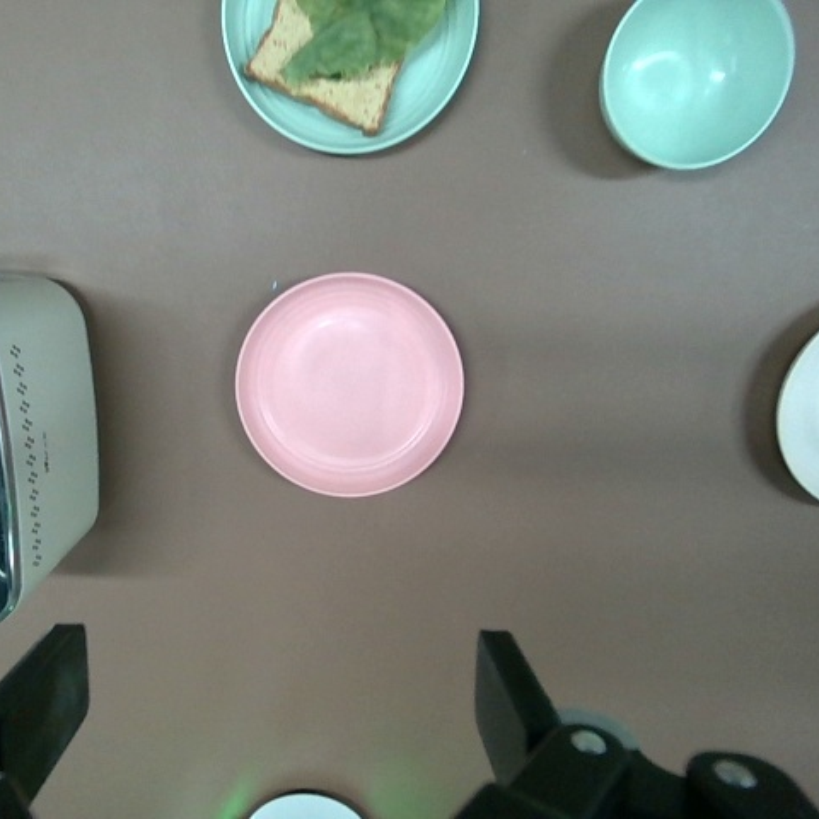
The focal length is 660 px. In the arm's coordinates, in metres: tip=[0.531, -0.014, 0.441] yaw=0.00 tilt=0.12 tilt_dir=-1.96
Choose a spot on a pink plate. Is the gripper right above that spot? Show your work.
Pink plate: at (350, 367)
Where the gripper would land: (335, 387)
Offset right in the image ~ 0.014 m
Offset up in the image ~ 0.018 m
Image right, in the arm's axes = (cos(yaw), sin(yaw)) = (cos(0.00), sin(0.00)) = (1.000, 0.000)
Image up, in the arm's axes = (-sin(yaw), cos(yaw)) = (0.000, 1.000)
Move = offset right * image right + offset up * image up = 0.014 * (1.000, 0.000) + 0.018 * (0.000, 1.000) = (0.014, 0.018) m
New position = tip + move = (0.531, -0.014) + (0.014, 0.018) = (0.545, 0.004) m
Distance to move = sqrt(0.014**2 + 0.018**2) = 0.023 m
Lined up (within 0.02 m)? 0.023 >= 0.02, so no
